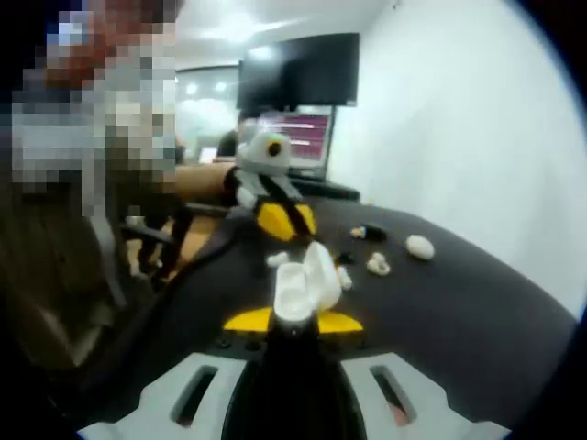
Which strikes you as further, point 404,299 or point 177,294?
point 404,299

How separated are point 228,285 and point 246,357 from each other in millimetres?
98

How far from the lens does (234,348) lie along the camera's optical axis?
0.218 ft

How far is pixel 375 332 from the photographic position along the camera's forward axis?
0.116 m

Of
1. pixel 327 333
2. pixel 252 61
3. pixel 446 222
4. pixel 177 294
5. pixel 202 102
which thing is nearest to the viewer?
pixel 327 333

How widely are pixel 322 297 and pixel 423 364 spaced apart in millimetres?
91

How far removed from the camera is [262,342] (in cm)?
7.1

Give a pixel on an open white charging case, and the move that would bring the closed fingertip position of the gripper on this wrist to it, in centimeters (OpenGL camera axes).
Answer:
(304, 280), offset (-0.4, 1.8, 0.6)

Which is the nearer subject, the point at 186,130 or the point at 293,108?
the point at 293,108

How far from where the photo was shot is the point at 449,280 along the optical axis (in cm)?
19.9

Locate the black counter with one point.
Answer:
(477, 321)

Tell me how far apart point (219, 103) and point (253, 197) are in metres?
2.698

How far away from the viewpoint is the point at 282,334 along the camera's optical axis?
0.080 meters

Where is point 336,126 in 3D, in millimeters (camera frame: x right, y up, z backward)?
(508, 1126, -2087)

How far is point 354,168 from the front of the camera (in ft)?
5.124

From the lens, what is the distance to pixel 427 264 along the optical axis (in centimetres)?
24.7

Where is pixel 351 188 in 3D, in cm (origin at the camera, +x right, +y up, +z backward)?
(47.5, 27.1, -152.3)

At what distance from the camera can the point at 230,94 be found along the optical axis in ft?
7.137

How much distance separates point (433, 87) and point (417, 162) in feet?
1.317
